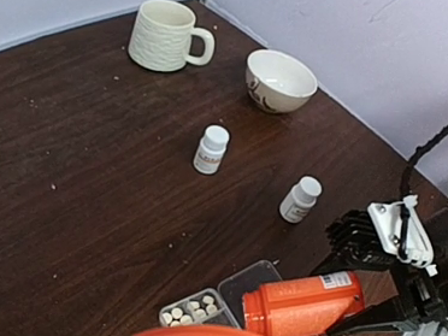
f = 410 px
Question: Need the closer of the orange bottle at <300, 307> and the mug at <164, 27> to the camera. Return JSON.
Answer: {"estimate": "orange bottle"}

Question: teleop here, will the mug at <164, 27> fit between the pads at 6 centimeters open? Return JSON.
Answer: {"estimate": false}

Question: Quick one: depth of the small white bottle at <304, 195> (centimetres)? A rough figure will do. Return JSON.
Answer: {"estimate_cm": 47}

